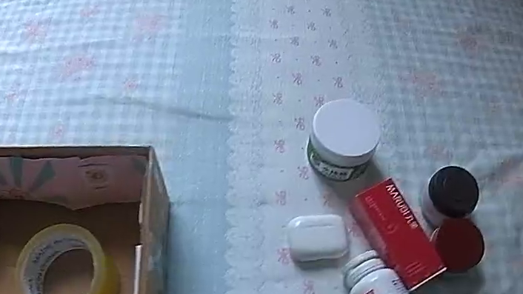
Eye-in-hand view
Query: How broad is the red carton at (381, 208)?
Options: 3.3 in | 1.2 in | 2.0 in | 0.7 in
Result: 2.0 in
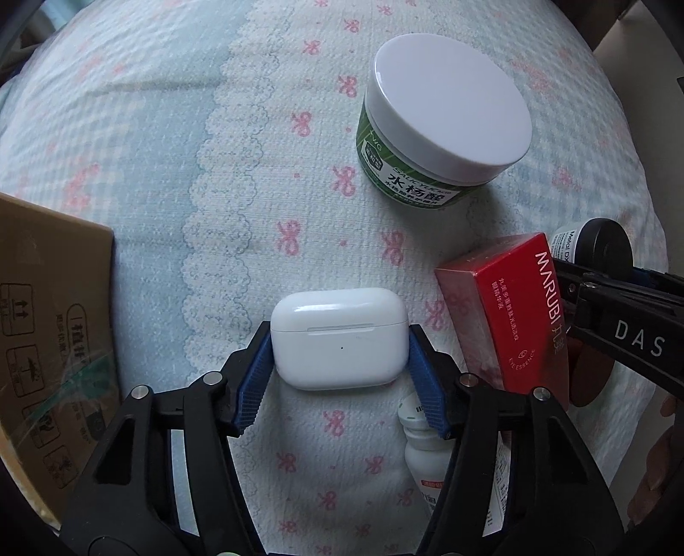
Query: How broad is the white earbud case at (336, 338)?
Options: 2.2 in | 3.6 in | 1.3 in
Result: 2.2 in
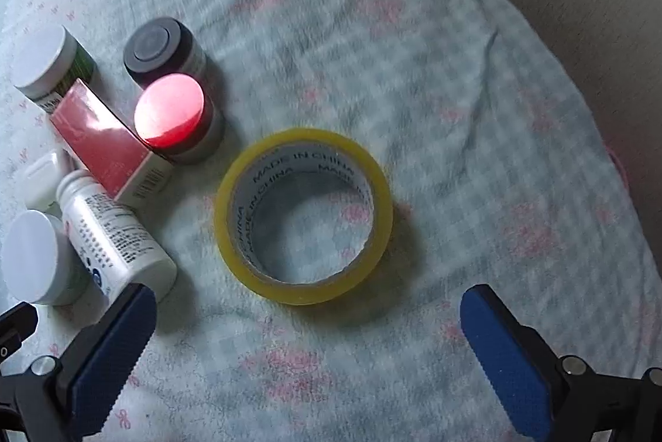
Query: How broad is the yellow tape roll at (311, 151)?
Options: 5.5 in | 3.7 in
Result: 3.7 in
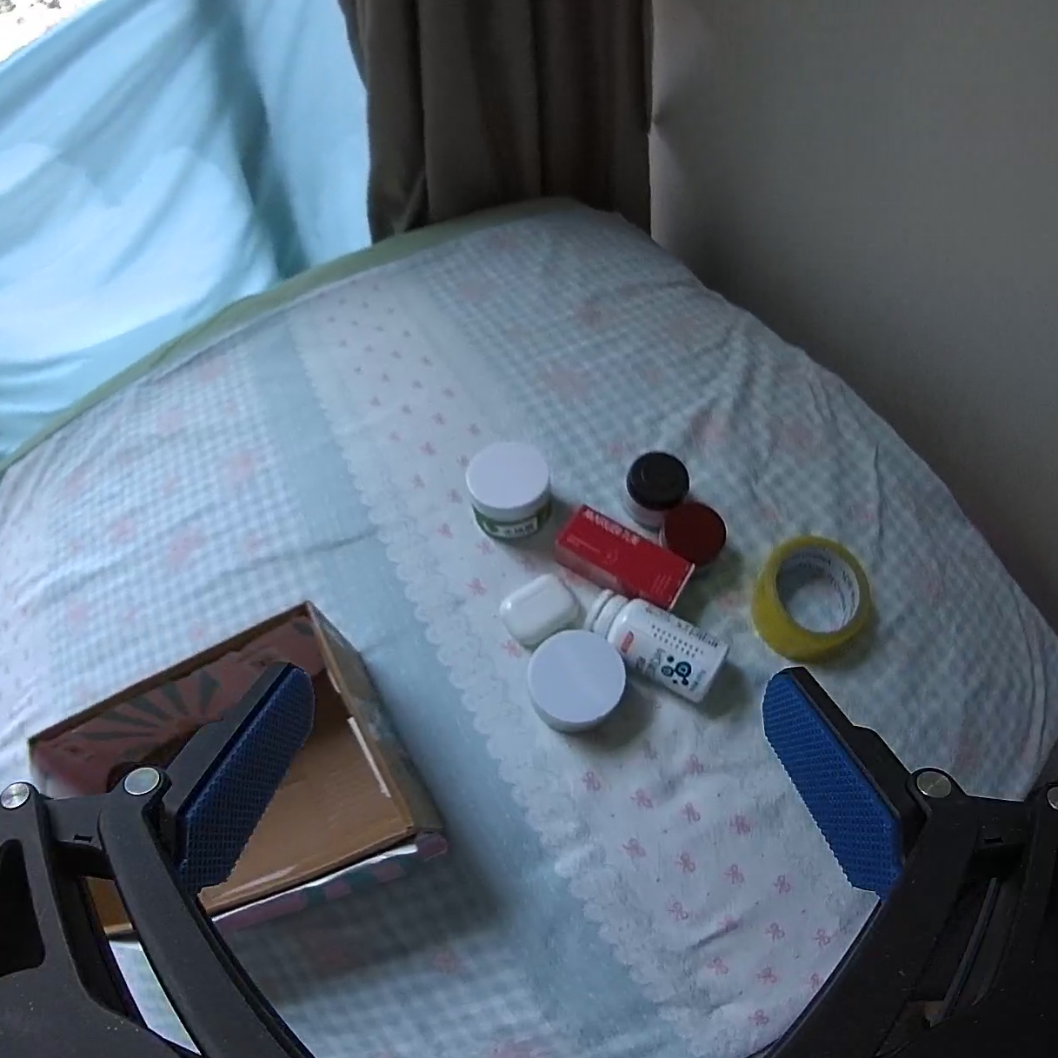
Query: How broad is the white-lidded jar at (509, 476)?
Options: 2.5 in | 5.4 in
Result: 2.5 in
